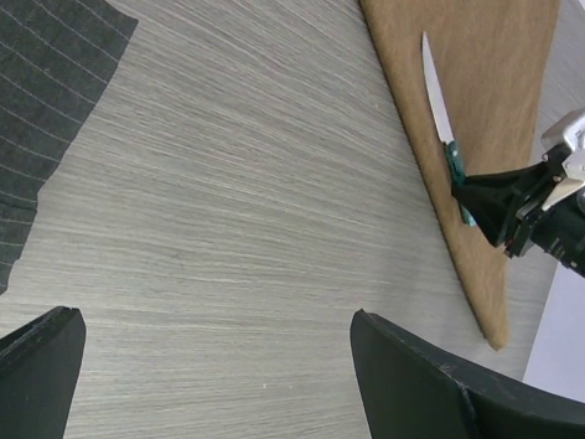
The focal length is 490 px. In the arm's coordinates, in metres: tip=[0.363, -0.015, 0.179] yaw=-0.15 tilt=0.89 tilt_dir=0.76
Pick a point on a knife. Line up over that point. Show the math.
Knife: at (430, 73)
Going straight down, the gripper lands at: (43, 239)
Error right in the image ≈ 0.366 m
Error up in the image ≈ 0.120 m
Image right, in the arm's axes = (cos(yaw), sin(yaw)) = (cos(-0.15), sin(-0.15)) = (0.989, -0.149)
Image up, in the arm's axes = (-sin(yaw), cos(yaw)) = (0.149, 0.989)
Move = error right · image right + error up · image up = 0.366 · (0.989, -0.149) + 0.120 · (0.149, 0.989) = (0.380, 0.064) m
Target = tip + move = (0.363, -0.015) + (0.380, 0.064) = (0.743, 0.049) m
Distance to move = √(0.380² + 0.064²) = 0.385 m
Lined up already (within 0.02 m)? 0.385 ≥ 0.02, so no
